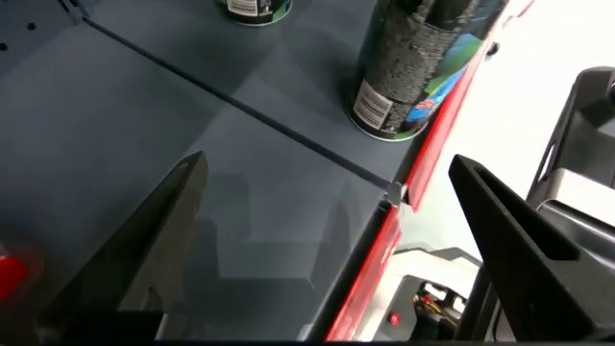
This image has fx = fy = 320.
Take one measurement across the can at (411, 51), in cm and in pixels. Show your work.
Actual size ~ 5.9 cm
Edges: (369, 26), (457, 79)
Size in the image = sqrt((457 - 369)**2 + (79 - 26)**2) = 103 px
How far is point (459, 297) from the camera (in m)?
0.951
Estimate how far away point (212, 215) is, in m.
0.209
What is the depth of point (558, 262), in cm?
7.9
